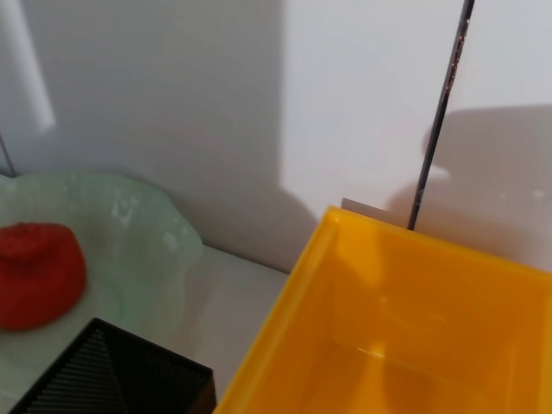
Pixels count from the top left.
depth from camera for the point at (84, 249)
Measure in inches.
17.5
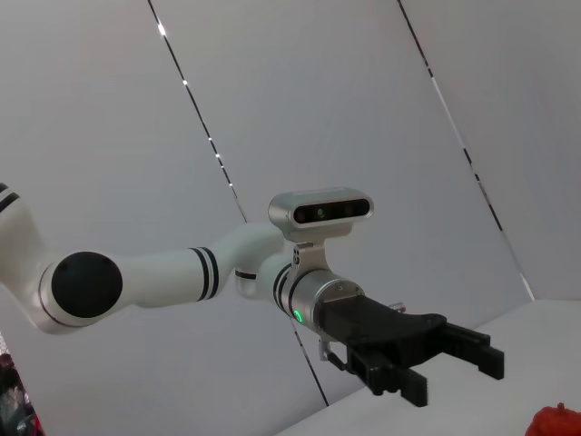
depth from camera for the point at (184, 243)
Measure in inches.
35.5
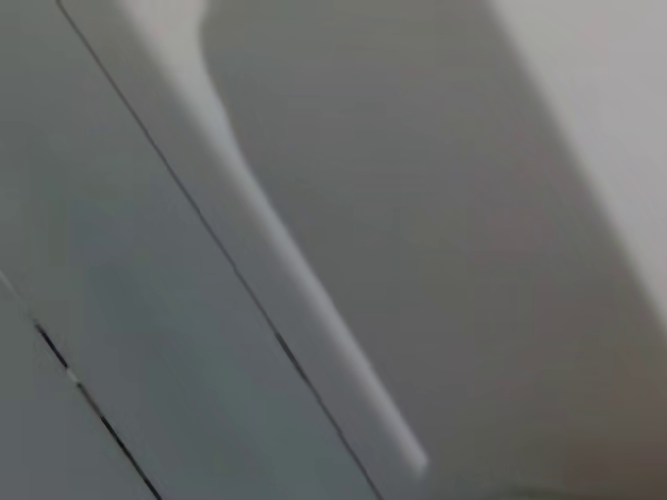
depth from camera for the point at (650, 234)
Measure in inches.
12.4
